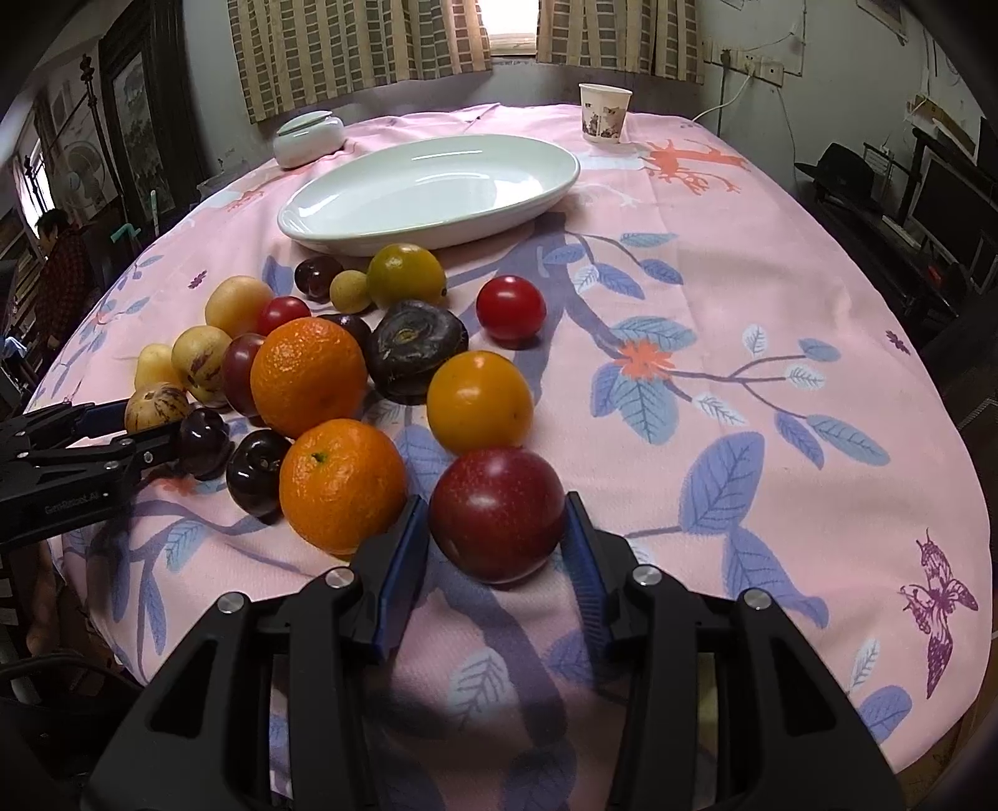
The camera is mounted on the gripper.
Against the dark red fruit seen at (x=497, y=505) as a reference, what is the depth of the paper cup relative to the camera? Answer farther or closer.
farther
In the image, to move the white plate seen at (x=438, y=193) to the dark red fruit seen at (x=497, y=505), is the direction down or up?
down
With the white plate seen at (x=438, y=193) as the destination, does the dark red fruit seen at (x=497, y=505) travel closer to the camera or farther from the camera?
farther
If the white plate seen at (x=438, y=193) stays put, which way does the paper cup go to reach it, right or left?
left
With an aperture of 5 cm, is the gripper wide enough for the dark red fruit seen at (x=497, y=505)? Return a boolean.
true
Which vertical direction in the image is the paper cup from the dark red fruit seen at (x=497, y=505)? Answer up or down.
up
